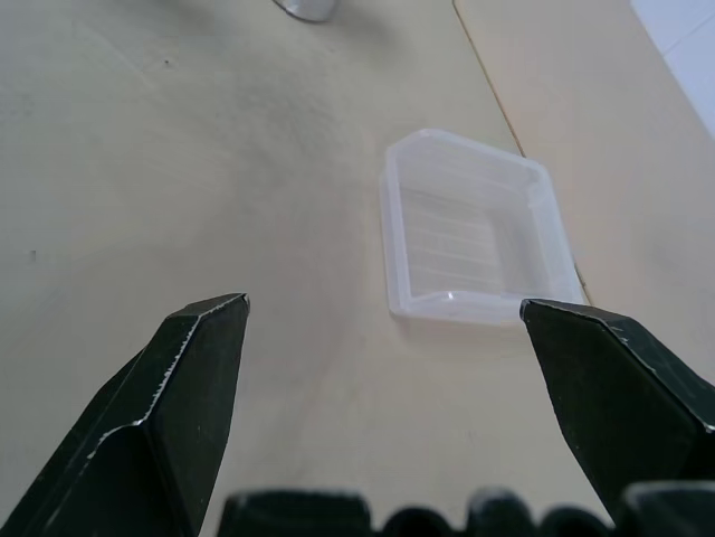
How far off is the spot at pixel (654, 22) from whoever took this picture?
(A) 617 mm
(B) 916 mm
(A)
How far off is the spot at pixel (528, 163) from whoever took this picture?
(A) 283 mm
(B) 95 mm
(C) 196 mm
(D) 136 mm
(A)
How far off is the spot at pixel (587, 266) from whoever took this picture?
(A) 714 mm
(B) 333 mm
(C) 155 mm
(B)
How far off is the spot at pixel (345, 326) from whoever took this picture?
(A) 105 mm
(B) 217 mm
(B)
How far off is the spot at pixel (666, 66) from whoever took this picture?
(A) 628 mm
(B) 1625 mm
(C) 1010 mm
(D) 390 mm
(A)
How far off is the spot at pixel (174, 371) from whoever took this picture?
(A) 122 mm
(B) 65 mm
(B)
